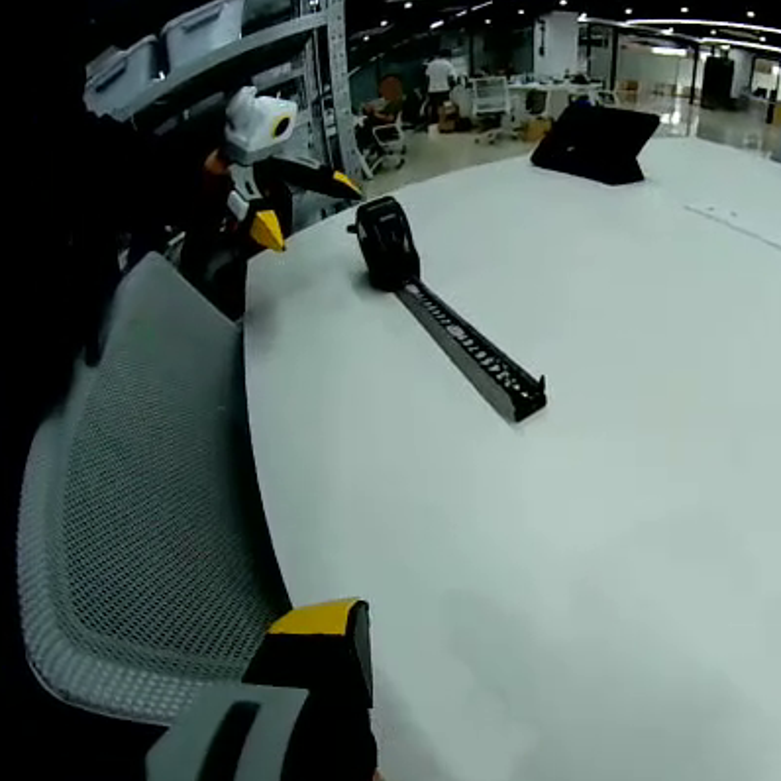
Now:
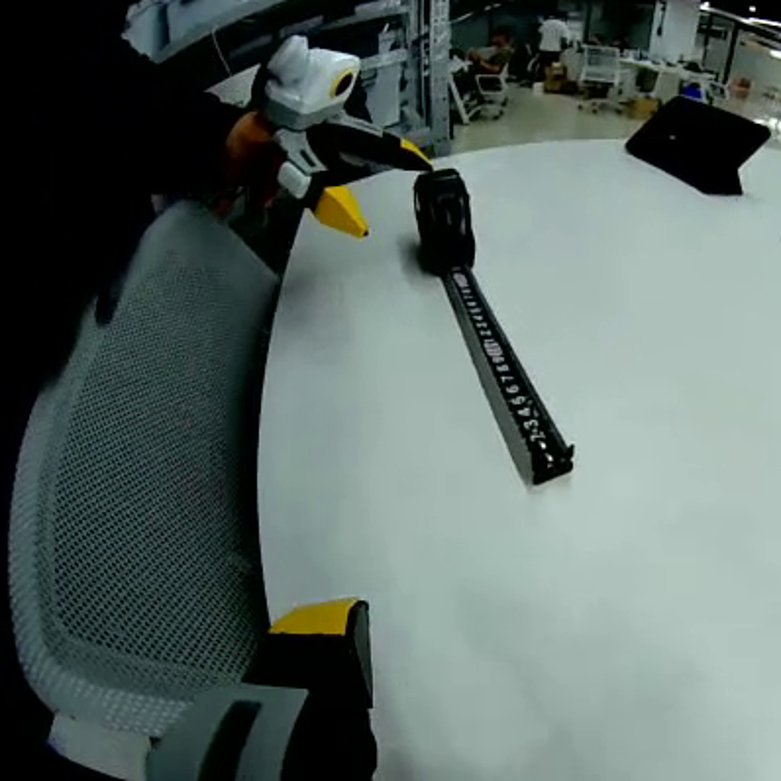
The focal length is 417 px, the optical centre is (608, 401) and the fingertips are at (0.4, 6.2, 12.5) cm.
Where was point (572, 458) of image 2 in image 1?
[544, 390]
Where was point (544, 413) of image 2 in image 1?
[512, 364]
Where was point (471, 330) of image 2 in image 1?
[433, 322]
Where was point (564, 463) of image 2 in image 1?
[539, 397]
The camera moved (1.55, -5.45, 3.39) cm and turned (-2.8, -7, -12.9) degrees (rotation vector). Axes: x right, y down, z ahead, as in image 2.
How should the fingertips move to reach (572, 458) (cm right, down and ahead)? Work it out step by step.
Same point in image 1: (544, 390)
Lens distortion: small
Without the rotation = (544, 390) rotated by (2.8, 7, 12.9) degrees = (601, 362)
Shift in y = 362 - 458 = -96 px
Pixels from centre = 362 - 401 = -39 px
Depth = (focal length * move down - pixels from centre * move ahead) / shift = (417 * (-5.45) - (-39) * 3.39) / (-96) = (-2272.65 - (-132.21)) / (-96) = -2140.44 / (-96) = 22.3 cm
Right of the camera = (x - centre x) * depth / focal length = (572 - 608) * 22.3 / 417 = -1.9 cm
Down from the camera = (y - centre y) * depth / focal length = (458 - 401) * 22.3 / 417 = 3.0 cm
From the fingertips = (right, down, depth) - fingertips = (-1.9, 3.0, 22.3) - (0.4, 6.2, 12.5) = (-2.3, -3.2, 9.8) cm
Between the fingers? no
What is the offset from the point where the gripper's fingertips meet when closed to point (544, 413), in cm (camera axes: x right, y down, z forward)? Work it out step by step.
Same point in image 1: (512, 364)
Lens distortion: small
Without the rotation = (512, 364) rotated by (2.8, 7, 12.9) degrees = (576, 330)
Shift in y = 330 - 413 = -83 px
Pixels from centre = 330 - 401 = -71 px
Depth = (focal length * move down - pixels from centre * move ahead) / shift = (417 * (-5.45) - (-71) * 3.39) / (-83) = (-2272.65 - (-240.69)) / (-83) = -2031.96 / (-83) = 24.5 cm
Right of the camera = (x - centre x) * depth / focal length = (544 - 608) * 24.5 / 417 = -3.8 cm
Down from the camera = (y - centre y) * depth / focal length = (413 - 401) * 24.5 / 417 = 0.7 cm
From the fingertips = (right, down, depth) - fingertips = (-3.8, 0.7, 24.5) - (0.4, 6.2, 12.5) = (-4.2, -5.5, 12.0) cm
Between the fingers? no
